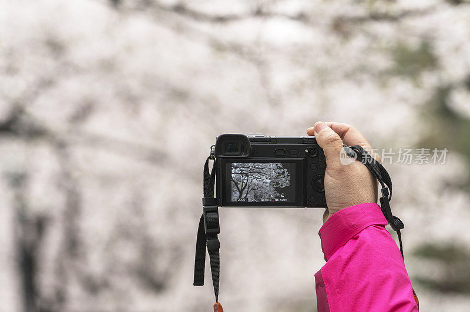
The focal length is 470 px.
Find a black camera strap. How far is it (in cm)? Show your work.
Pixel: (208, 233)
Edge pixels: (212, 150), (215, 309)
Apparent size = √((215 - 212)² + (309 - 150)²) = 159 px
Physical size ≈ 16.6 cm
Distance = focal length × physical size / apparent size = 470 × 16.6 / 159 = 49.1 cm
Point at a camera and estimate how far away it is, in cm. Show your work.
Pixel: (268, 171)
Edge pixels: (217, 167), (324, 175)
Apparent size = √((324 - 217)² + (175 - 167)²) = 107 px
Physical size ≈ 11.3 cm
Distance = focal length × physical size / apparent size = 470 × 11.3 / 107 = 49.6 cm
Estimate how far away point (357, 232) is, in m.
0.433
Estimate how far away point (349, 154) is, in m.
0.476
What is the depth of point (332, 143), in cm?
47.3
